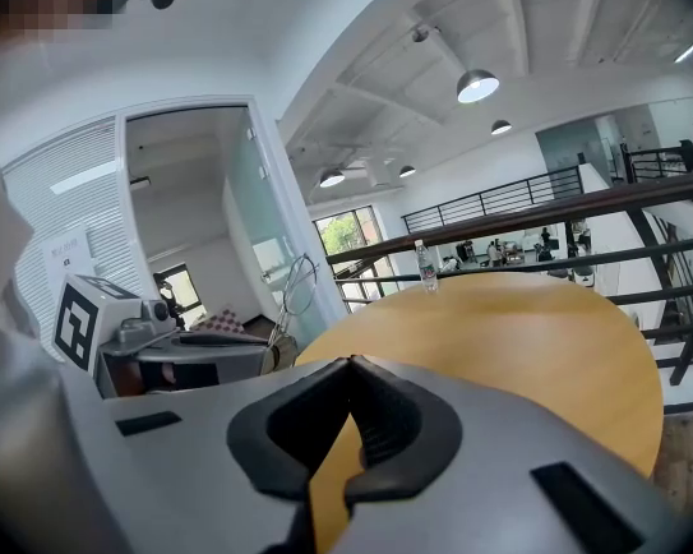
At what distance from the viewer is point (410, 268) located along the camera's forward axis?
219.03 inches

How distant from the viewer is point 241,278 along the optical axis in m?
3.902

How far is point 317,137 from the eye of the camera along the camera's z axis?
11.223 feet

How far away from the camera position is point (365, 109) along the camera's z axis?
10.056 feet

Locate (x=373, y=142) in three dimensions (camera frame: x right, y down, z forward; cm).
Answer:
(69.6, -355.3, 436.0)

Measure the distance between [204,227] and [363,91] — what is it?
3895 mm

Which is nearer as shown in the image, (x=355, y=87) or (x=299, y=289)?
(x=299, y=289)

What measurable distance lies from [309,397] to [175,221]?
4.384m

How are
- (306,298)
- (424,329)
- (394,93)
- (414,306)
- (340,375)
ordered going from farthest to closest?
(394,93), (306,298), (414,306), (424,329), (340,375)

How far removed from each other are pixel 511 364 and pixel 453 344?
15.6 cm

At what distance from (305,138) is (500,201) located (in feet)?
17.131

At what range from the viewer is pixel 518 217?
54.8cm

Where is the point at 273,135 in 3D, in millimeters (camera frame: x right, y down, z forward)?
(-560, -1048, 1184)

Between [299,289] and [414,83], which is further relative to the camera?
[414,83]

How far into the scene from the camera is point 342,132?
3.577m

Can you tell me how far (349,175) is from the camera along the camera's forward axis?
3.829m

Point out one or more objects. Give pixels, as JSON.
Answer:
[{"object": "glasses", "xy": [287, 299]}]

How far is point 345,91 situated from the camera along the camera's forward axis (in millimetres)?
2376
